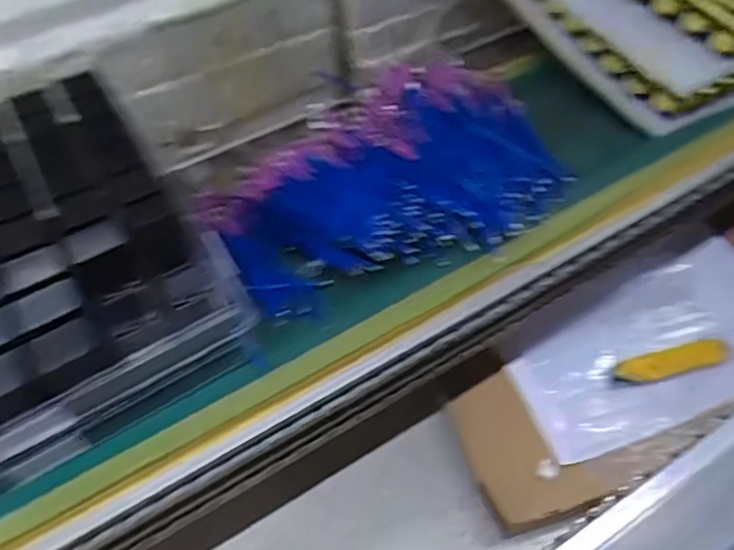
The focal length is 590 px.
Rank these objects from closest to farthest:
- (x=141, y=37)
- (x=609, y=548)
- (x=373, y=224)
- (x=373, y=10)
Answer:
1. (x=609, y=548)
2. (x=373, y=224)
3. (x=141, y=37)
4. (x=373, y=10)

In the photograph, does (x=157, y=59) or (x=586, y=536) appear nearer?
(x=586, y=536)

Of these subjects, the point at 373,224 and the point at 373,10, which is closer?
the point at 373,224

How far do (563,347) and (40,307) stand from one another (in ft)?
1.15

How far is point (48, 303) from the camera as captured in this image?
0.28 m

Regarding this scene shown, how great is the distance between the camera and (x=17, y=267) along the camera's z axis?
0.951 feet

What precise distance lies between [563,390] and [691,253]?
179 mm

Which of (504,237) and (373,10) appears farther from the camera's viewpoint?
(373,10)

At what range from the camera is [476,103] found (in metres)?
0.44

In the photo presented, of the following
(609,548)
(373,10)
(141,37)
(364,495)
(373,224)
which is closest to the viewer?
(609,548)

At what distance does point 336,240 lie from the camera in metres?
0.36

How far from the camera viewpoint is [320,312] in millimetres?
354

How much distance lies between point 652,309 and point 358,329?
26.6 centimetres

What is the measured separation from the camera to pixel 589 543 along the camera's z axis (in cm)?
26.9

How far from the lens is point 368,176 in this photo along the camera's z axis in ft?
1.27

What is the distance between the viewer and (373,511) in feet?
1.28

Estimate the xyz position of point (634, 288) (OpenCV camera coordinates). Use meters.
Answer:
(0.217, 0.011, 0.476)

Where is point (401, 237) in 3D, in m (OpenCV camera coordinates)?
(0.020, -0.023, 0.350)

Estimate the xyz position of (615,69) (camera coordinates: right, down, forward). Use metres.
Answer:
(0.192, -0.159, 0.453)

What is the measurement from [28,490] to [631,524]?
11.52 inches

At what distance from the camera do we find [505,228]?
36.6 cm

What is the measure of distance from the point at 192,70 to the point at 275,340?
27.3 centimetres

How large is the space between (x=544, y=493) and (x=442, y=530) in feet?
0.24
